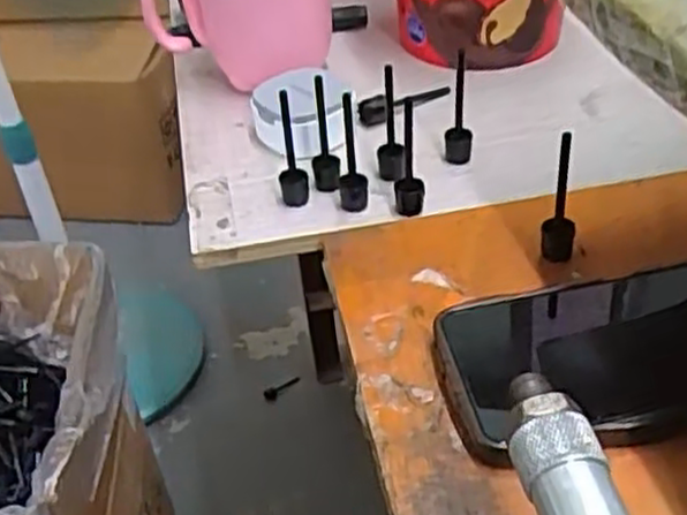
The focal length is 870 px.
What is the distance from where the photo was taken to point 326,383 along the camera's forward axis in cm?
131.2

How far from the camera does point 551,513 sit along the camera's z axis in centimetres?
22.5

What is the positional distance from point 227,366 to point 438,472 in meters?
1.054

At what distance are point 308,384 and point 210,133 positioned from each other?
2.753 feet

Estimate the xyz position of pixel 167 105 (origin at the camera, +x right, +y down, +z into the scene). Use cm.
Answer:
(-29.7, -25.7, 148.9)

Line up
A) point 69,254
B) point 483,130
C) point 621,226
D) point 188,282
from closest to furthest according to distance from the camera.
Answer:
point 621,226
point 483,130
point 69,254
point 188,282

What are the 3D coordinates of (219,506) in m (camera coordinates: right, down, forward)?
(-0.166, 0.335, 1.171)

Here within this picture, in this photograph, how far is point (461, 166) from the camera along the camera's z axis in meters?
0.474

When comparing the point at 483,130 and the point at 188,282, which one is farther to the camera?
the point at 188,282

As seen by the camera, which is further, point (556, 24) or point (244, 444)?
point (244, 444)

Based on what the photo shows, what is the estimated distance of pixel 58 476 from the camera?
660 millimetres

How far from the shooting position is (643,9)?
298mm

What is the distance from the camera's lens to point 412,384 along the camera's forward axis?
1.154 ft

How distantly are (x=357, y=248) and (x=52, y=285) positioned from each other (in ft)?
1.797

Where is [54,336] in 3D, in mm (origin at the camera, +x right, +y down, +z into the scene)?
(-299, 83, 908)

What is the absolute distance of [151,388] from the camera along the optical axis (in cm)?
124.5

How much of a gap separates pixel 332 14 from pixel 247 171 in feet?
0.524

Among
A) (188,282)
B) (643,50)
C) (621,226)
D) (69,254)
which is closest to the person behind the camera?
(643,50)

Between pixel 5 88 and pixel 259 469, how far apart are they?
60.3 cm

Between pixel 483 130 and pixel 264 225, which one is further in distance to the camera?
pixel 483 130

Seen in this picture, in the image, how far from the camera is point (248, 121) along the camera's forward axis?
52.6 centimetres

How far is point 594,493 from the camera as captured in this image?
0.221 metres

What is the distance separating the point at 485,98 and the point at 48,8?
136.6 centimetres
